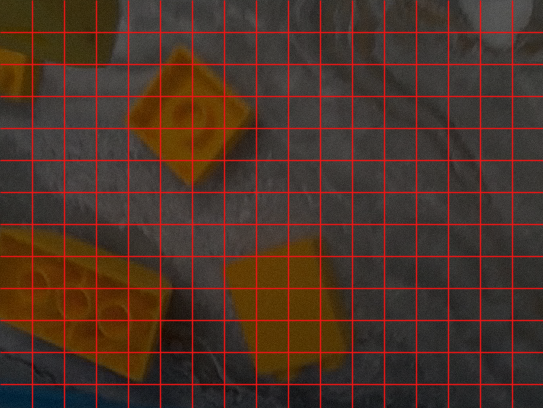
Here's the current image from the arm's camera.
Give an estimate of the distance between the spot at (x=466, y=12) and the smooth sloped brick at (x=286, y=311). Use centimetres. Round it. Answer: My estimate is 11 centimetres.
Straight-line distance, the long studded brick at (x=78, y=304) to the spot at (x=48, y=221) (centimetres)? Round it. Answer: 4 centimetres
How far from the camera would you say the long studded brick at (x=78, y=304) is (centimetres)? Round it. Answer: I'd estimate 22 centimetres.
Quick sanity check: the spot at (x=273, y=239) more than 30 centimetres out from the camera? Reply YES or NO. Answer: NO.
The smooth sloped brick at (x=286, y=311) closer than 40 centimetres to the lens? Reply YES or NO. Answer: YES.
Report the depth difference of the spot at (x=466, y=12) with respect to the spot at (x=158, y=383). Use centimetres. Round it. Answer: Just about -4 centimetres.
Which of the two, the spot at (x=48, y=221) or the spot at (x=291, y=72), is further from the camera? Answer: The spot at (x=48, y=221), by depth.
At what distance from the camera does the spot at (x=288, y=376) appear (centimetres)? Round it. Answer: I'd estimate 20 centimetres.
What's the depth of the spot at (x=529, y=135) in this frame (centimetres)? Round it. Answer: That's 18 centimetres.
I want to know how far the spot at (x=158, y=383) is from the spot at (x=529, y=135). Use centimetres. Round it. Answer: That's roughly 16 centimetres.
